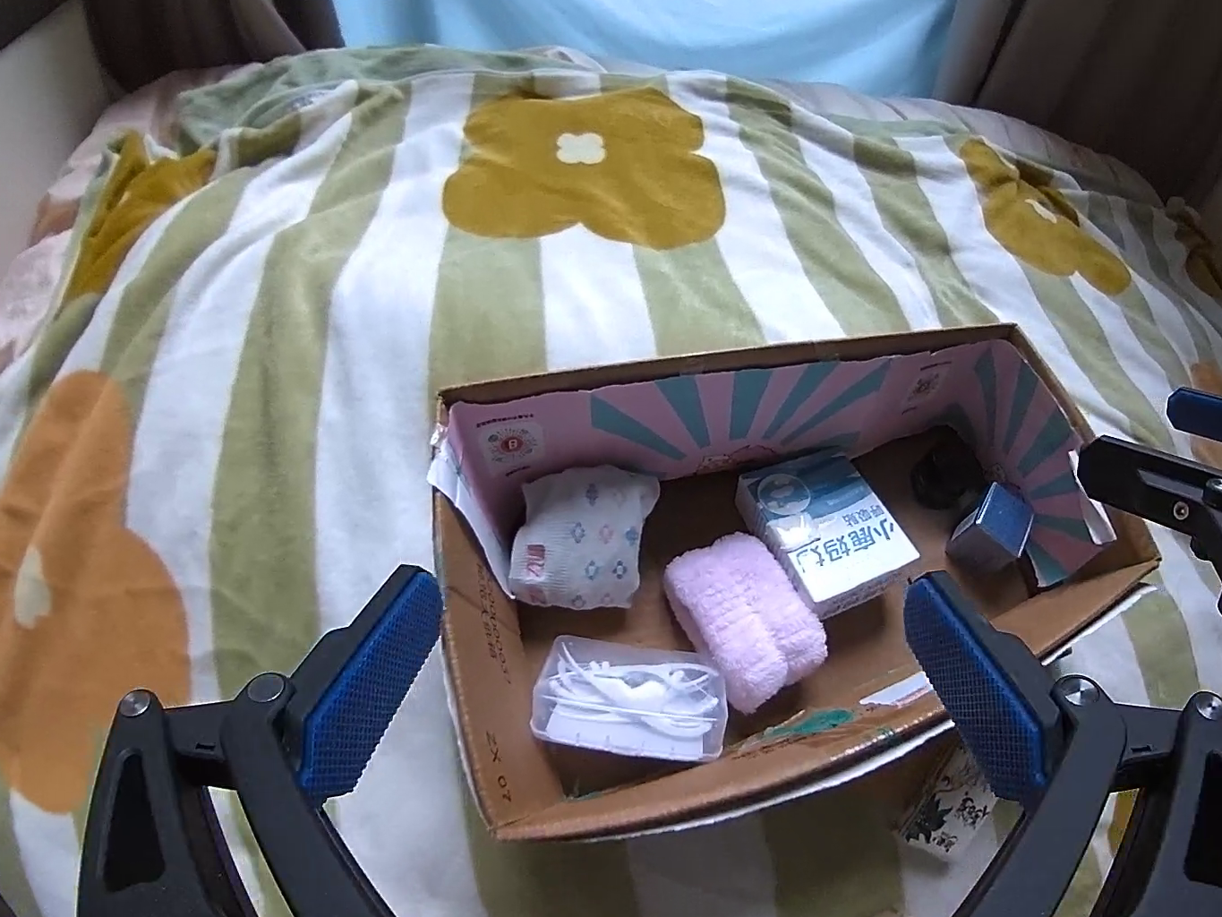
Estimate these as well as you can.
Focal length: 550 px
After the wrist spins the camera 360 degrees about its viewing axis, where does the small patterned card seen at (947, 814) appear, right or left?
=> Right.
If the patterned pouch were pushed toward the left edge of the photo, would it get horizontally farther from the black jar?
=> Yes.
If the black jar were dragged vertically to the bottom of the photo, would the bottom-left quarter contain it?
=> No.
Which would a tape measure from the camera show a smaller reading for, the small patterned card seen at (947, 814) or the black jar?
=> The small patterned card.
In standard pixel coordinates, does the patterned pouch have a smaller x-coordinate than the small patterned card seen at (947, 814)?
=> Yes.
